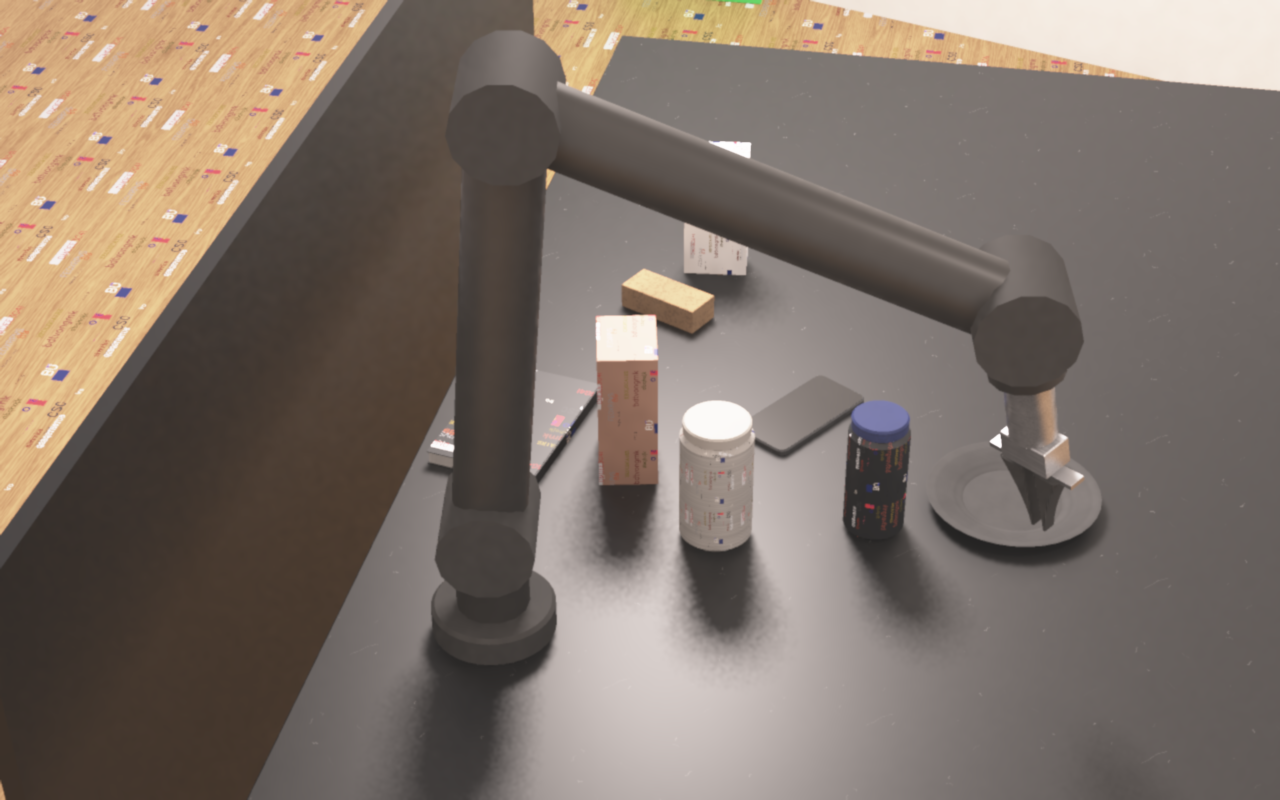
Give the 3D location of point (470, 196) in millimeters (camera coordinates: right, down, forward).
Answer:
(-148, -178, 1840)

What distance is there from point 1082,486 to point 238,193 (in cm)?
245.3

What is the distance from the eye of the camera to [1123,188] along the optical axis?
2892 millimetres

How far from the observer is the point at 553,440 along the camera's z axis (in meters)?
2.390

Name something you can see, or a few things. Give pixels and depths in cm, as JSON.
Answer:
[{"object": "phone", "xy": [803, 414], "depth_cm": 244.4}, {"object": "box", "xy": [668, 300], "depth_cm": 260.3}]

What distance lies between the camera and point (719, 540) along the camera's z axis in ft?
7.337

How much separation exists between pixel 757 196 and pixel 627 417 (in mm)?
527

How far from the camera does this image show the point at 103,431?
1.902m

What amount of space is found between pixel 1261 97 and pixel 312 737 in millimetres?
1816

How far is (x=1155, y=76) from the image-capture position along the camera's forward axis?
4.730 meters

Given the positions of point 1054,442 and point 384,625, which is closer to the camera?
point 1054,442

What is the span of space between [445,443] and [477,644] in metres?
0.360

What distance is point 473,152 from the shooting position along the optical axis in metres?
1.783

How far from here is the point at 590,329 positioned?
8.562 feet

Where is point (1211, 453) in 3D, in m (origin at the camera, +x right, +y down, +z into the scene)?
(0.649, 0.061, 2.391)

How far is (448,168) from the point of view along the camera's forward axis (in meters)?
2.935

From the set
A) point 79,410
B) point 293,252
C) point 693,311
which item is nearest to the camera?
point 293,252

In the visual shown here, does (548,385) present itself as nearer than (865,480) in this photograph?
No
